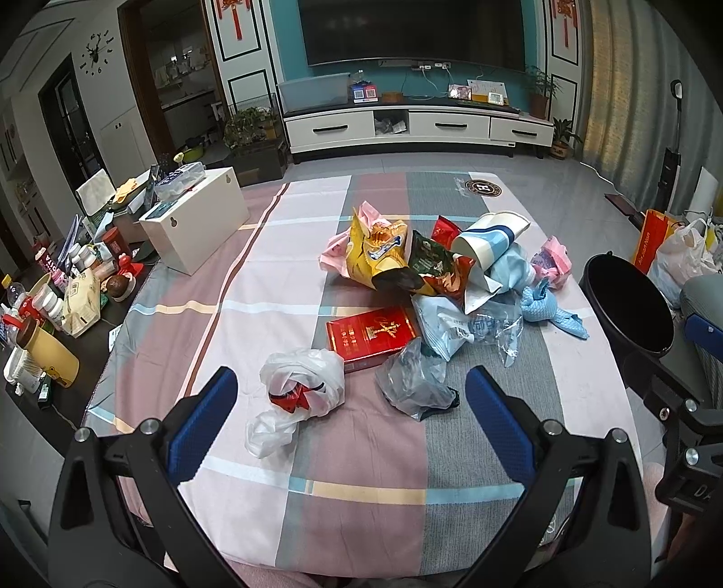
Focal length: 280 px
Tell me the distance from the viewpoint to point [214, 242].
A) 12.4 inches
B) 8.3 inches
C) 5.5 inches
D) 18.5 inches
D
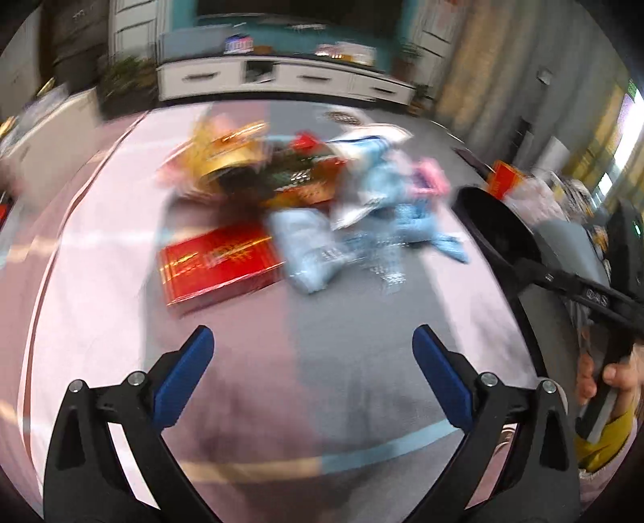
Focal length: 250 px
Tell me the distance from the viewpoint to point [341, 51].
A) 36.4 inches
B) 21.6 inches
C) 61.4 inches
C
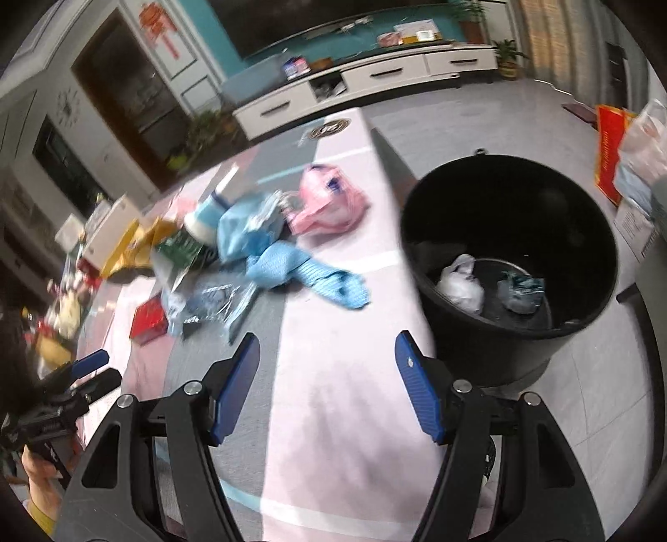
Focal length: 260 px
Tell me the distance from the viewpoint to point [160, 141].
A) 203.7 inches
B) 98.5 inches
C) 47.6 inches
B
